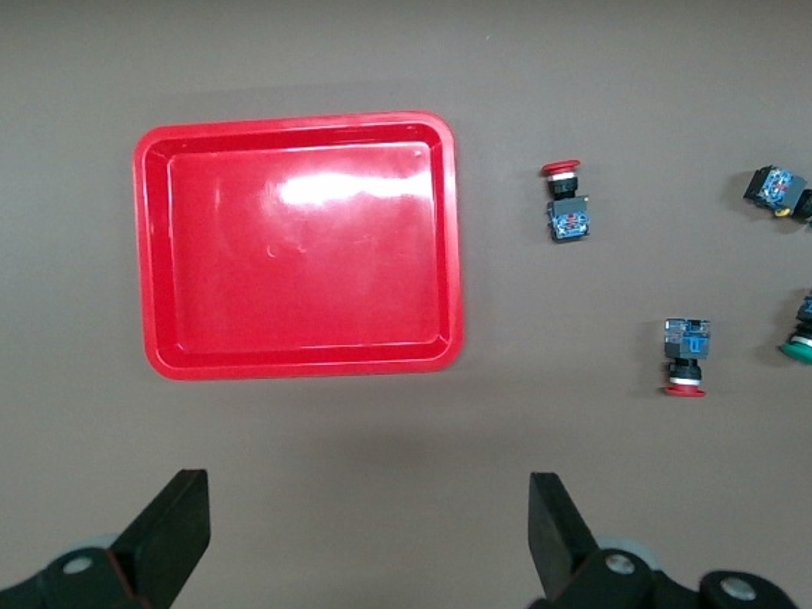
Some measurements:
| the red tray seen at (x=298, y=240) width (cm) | 32.6 |
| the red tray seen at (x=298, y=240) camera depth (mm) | 580 |
